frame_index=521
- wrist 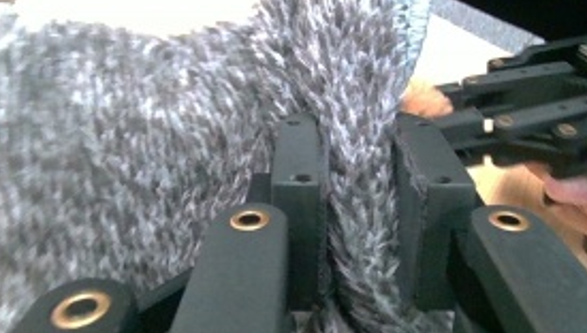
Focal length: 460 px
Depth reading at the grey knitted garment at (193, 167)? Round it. roughly 12 cm
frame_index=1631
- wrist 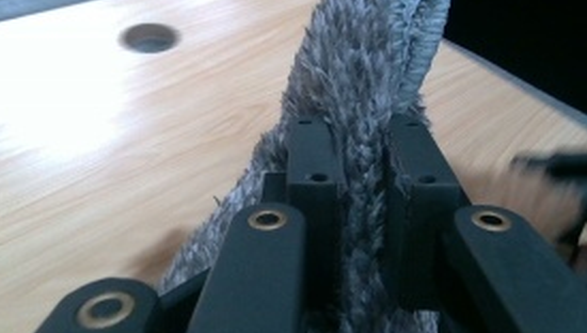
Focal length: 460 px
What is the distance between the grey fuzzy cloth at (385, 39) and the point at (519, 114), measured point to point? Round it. roughly 36 cm
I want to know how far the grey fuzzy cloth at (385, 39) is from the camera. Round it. roughly 10 cm
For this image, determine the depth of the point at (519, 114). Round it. roughly 41 cm
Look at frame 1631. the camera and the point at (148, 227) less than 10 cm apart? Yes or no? no
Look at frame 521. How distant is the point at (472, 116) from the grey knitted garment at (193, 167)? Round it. roughly 12 cm
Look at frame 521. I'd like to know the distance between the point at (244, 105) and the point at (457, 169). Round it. roughly 6 cm
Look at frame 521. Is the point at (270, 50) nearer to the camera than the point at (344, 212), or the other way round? the point at (344, 212)
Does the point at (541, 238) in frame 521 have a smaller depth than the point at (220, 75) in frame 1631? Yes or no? yes
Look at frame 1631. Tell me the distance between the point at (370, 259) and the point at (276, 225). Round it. roughly 3 cm
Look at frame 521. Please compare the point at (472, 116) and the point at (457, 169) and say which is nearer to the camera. the point at (457, 169)
